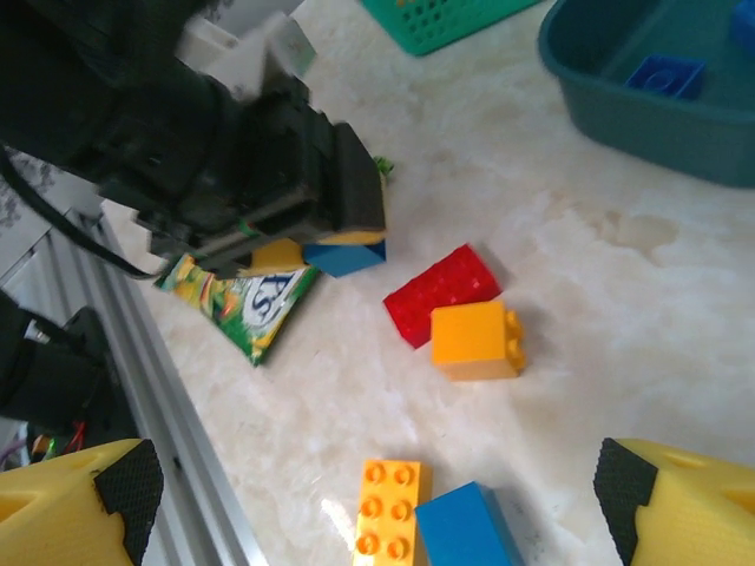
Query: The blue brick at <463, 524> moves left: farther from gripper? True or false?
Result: false
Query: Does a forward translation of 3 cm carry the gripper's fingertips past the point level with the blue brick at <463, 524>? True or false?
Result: false
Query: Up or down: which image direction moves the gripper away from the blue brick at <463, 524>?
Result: up
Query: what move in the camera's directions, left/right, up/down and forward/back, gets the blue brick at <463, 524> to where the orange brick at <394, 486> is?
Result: left 2.8 cm, up 0.2 cm, forward 3.3 cm
